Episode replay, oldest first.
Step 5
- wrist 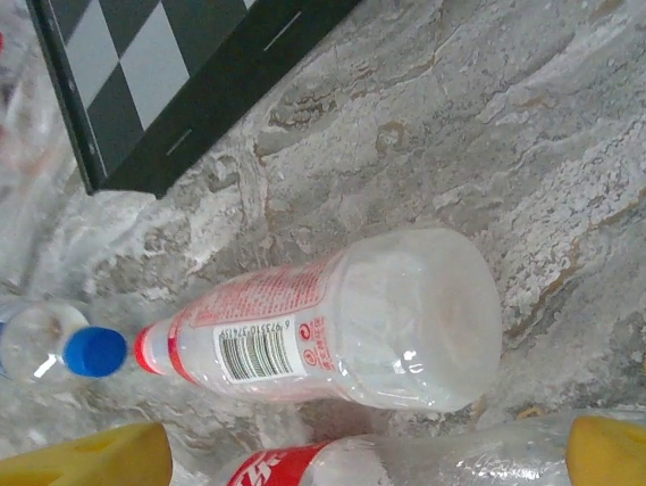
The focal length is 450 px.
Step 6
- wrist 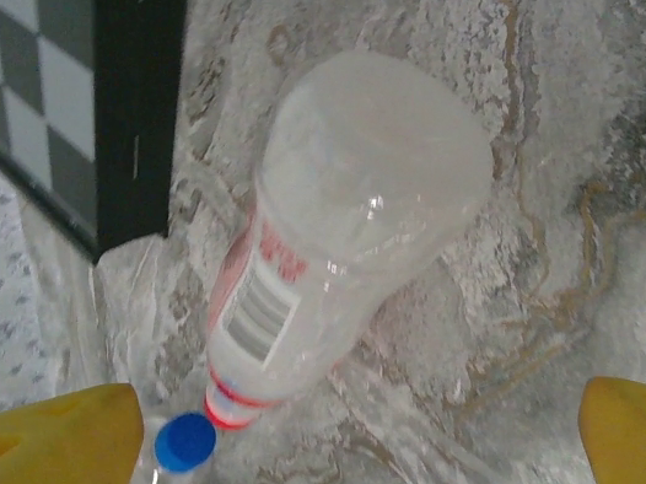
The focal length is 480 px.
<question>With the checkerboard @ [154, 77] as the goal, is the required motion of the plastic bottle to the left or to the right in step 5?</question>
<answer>left</answer>
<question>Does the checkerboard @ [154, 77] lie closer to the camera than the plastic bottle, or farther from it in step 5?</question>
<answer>farther</answer>
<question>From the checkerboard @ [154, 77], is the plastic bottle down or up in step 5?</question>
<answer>down</answer>
